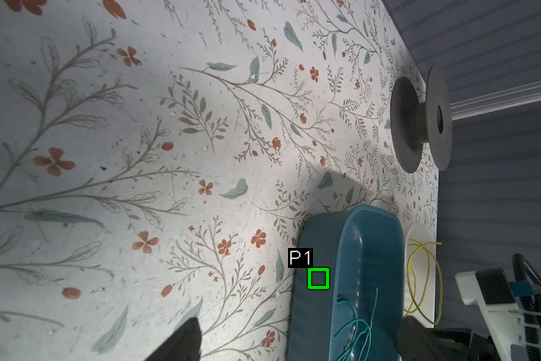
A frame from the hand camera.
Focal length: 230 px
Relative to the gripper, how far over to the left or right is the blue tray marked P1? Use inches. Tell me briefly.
0.8 inches right, approximately.

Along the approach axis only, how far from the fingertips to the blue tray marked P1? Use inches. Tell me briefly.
That'd be 4.0 inches.

